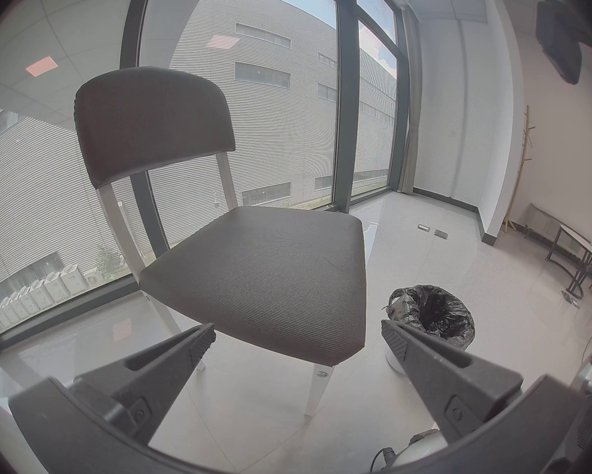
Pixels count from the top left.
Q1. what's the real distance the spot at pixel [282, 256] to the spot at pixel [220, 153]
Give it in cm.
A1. 38.3

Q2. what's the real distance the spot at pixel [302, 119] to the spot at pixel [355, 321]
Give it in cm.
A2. 134.9

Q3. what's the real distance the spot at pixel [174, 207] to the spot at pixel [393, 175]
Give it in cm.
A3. 282.1

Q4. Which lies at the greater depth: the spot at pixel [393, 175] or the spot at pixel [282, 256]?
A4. spot at pixel [393, 175]

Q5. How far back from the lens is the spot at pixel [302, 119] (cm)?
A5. 115.4

